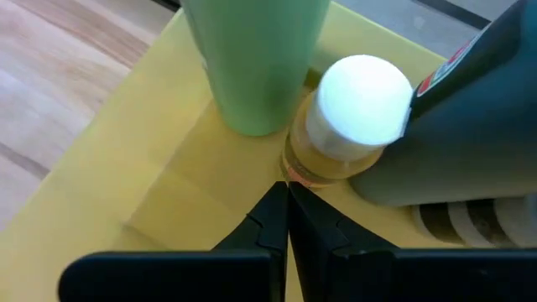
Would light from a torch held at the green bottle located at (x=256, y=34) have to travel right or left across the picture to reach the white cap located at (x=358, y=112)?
Right
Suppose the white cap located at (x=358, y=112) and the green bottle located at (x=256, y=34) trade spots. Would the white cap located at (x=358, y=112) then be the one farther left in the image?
Yes
